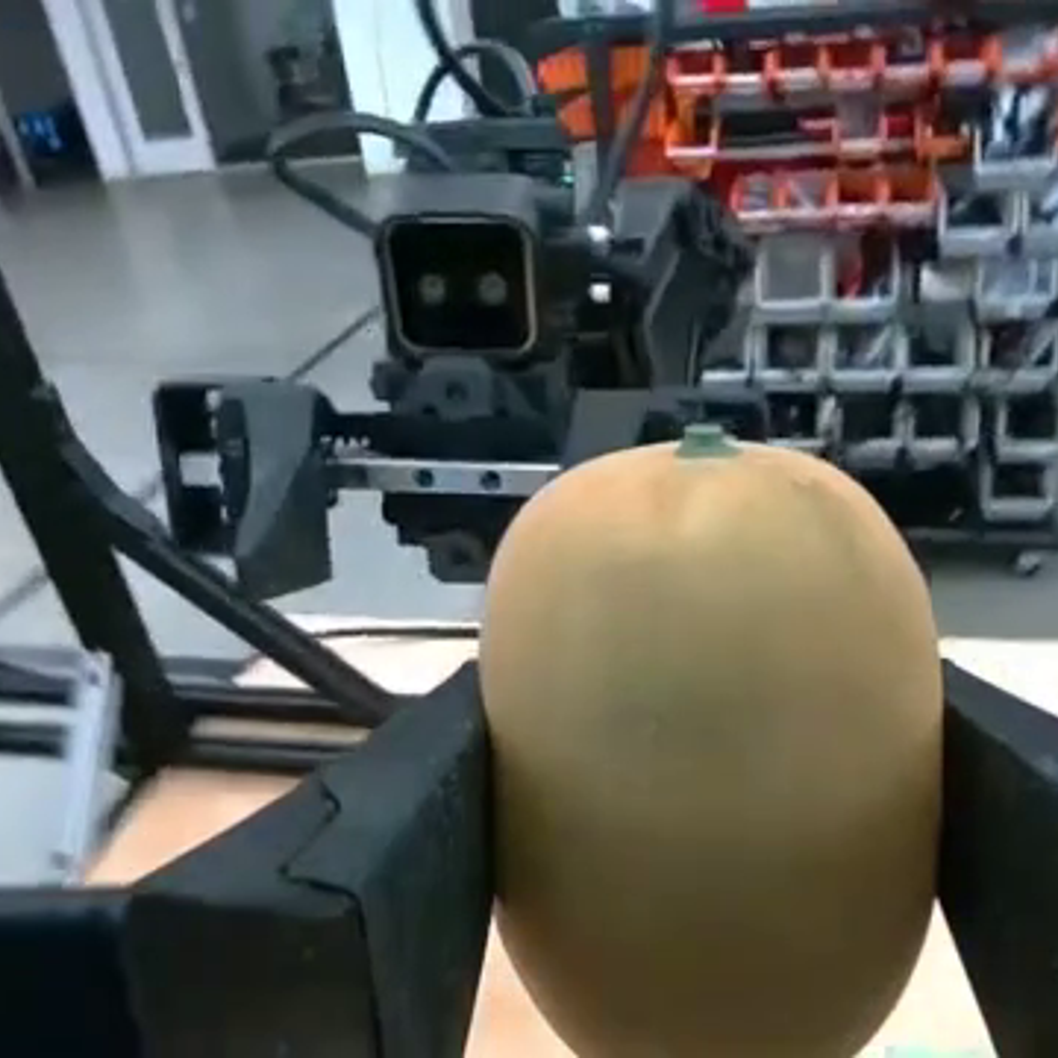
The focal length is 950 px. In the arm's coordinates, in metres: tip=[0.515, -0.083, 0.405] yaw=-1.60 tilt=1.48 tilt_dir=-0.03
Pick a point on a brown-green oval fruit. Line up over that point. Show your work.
Brown-green oval fruit: at (706, 733)
Where the gripper would land: (699, 693)
Gap right in the image ≈ -0.002 m
Gap up in the image ≈ -0.026 m
Image right, in the arm's axes = (cos(yaw), sin(yaw)) = (cos(-1.60), sin(-1.60)) = (-0.029, -1.000)
Image up, in the arm's axes = (-sin(yaw), cos(yaw)) = (1.000, -0.029)
Move = gap right · image right + gap up · image up = -0.002 · (-0.029, -1.000) + (-0.026) · (1.000, -0.029) = (-0.026, 0.003) m
Goal = tip + move = (0.515, -0.083) + (-0.026, 0.003) = (0.489, -0.080) m
Length of the move = √((-0.026)² + 0.003²) = 0.026 m
Lined up to begin with (within 0.02 m)? 0.026 ≥ 0.02, so no
